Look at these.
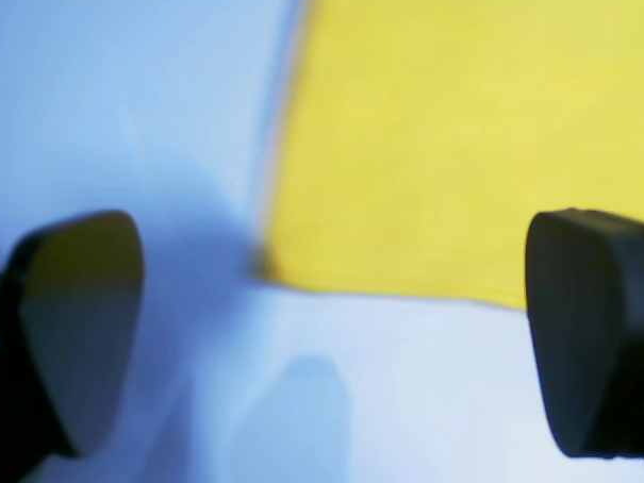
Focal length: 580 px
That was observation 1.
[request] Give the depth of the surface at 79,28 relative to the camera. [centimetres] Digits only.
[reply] 19.7
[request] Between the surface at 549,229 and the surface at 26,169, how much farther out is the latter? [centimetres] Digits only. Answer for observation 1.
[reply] 9.3
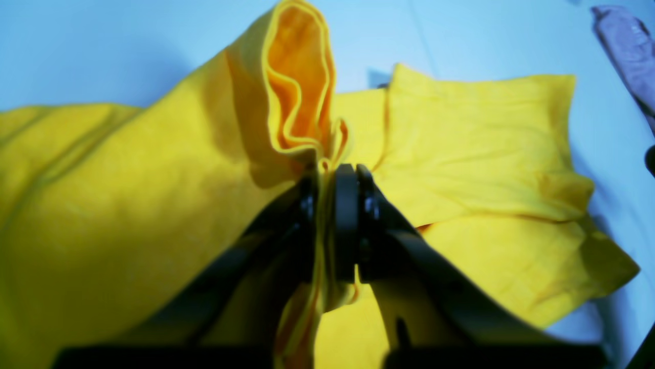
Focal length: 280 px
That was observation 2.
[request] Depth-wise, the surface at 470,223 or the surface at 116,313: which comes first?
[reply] surface at 116,313
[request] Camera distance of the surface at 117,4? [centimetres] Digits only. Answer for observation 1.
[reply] 20.2
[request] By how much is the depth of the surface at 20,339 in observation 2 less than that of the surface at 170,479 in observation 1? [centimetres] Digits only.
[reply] 5.6
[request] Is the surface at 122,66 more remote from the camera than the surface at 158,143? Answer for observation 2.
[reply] Yep.
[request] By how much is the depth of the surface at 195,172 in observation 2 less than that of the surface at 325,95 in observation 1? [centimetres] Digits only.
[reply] 6.8
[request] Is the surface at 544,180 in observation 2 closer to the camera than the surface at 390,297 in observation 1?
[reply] Nope.
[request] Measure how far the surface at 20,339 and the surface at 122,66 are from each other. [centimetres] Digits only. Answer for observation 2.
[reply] 13.8
